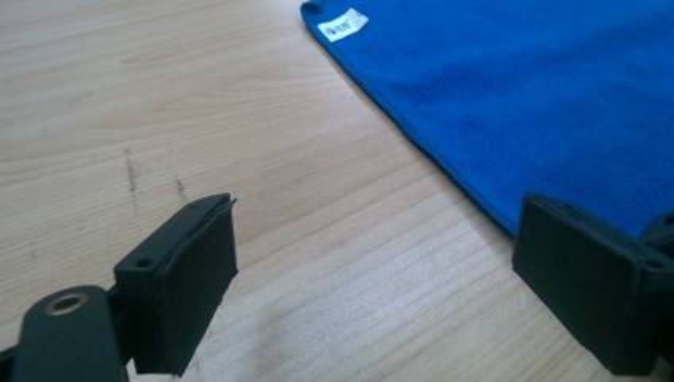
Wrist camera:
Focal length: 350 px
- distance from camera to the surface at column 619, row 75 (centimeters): 22
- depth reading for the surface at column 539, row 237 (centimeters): 8
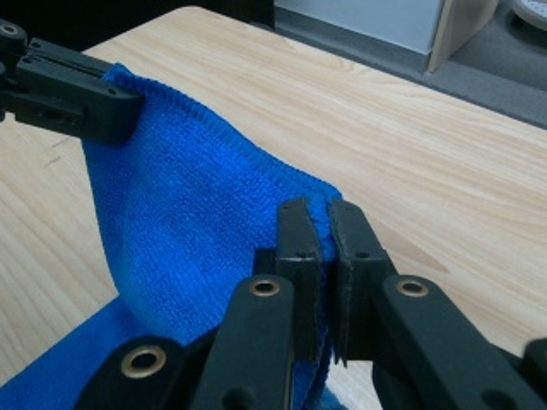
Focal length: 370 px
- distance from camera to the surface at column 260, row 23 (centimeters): 162
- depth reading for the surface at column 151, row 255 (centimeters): 12
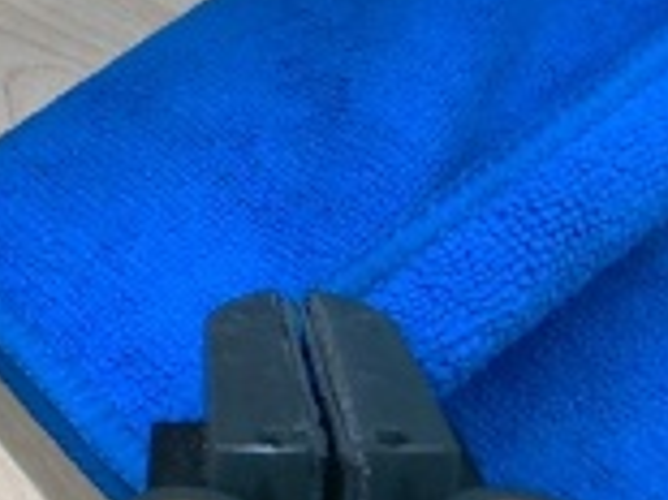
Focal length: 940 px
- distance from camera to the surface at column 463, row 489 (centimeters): 8
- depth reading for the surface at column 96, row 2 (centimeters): 22
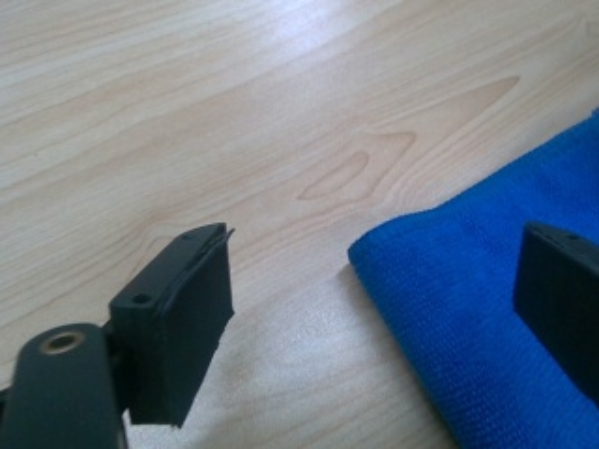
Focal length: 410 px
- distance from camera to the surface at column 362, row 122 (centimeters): 18
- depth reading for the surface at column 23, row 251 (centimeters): 15
